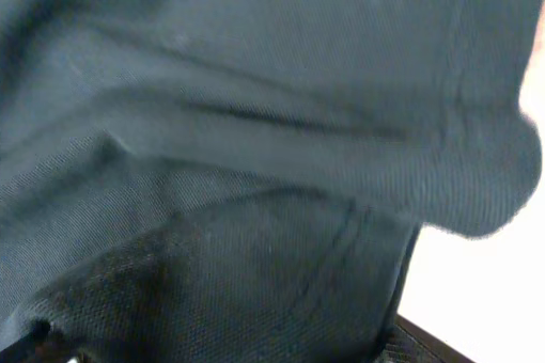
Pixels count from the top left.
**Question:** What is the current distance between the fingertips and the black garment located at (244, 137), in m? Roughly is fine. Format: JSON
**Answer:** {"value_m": 0.05}

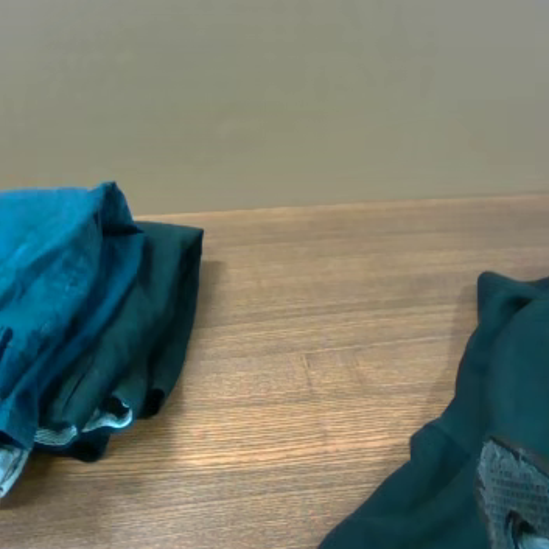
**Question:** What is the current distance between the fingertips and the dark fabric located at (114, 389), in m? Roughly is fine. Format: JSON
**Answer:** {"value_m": 0.20}

